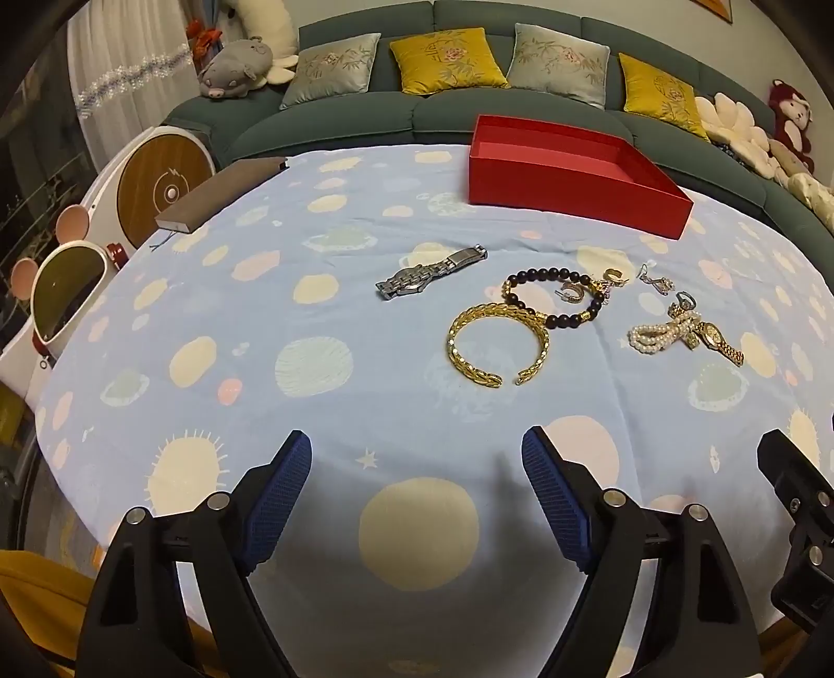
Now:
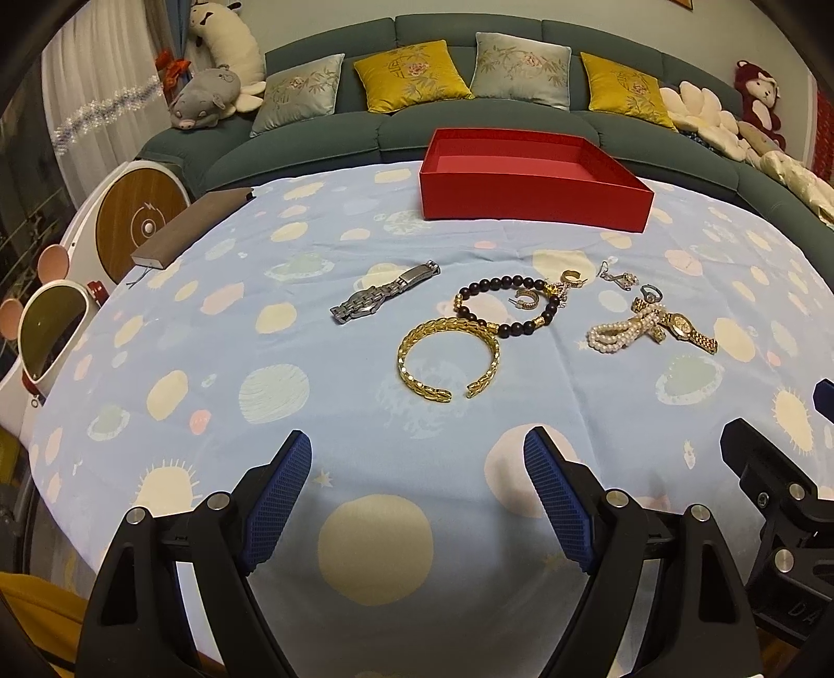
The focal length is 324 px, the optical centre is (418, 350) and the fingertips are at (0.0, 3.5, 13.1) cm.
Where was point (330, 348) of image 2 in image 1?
[375, 324]
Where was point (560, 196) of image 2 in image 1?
[602, 195]
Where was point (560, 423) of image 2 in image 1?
[603, 417]
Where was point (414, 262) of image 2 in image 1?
[461, 244]
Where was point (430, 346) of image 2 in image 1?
[480, 330]
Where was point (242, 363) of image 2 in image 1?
[278, 333]
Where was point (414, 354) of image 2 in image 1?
[463, 337]
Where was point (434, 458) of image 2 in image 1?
[483, 443]
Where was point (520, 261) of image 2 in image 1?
[566, 254]
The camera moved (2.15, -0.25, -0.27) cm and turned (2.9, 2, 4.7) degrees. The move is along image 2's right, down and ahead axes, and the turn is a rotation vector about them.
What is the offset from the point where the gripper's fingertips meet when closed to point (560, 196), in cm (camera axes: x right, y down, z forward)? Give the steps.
In image 1: (602, 195)
Lens distortion: too large to triangulate
Estimated depth ≈ 25.8 cm
Right of the camera ≈ 13.3 cm
Down from the camera ≈ -14.4 cm
Offset = (right, down, depth) − fingertips = (13.3, -14.4, 25.8) − (0.0, 3.5, 13.1) = (13.3, -17.9, 12.7) cm
Is that point where the fingertips would close? no
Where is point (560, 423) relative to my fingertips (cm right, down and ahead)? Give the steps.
In image 1: (603, 417)
Lens distortion: too large to triangulate
Estimated depth ≈ 15.1 cm
Right of the camera ≈ 7.2 cm
Down from the camera ≈ 3.7 cm
Offset = (right, down, depth) − fingertips = (7.2, 3.7, 15.1) − (0.0, 3.5, 13.1) = (7.2, 0.2, 2.0) cm
Is that point where the fingertips would close? no
